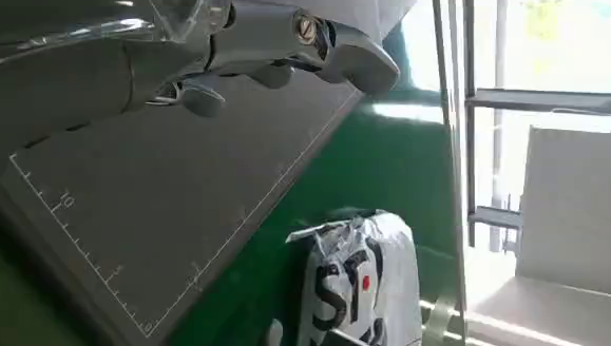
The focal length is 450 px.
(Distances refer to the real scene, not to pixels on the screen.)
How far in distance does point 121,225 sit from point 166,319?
0.199 feet

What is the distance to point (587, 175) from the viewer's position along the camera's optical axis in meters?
2.90

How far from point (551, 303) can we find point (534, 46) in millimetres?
1997

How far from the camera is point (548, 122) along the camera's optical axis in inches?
113.92

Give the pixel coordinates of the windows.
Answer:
[570, 13]

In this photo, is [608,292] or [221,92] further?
[608,292]

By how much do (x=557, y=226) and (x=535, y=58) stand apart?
120.8 cm

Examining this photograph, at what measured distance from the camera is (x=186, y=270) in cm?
23.5

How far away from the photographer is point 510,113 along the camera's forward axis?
3.08 m

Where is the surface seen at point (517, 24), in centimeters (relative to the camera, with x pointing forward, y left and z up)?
(281.7, -127.7, 89.4)

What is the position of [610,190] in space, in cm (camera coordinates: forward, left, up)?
(287.1, -189.5, -11.2)

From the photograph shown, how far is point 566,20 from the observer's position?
8.571 ft

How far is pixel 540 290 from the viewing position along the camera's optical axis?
3.61 m

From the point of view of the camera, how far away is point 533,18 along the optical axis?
2728mm

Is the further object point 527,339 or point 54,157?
point 527,339

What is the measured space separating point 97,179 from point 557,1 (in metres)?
2.97

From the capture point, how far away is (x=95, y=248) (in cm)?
18.7

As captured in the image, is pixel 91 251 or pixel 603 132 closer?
pixel 91 251
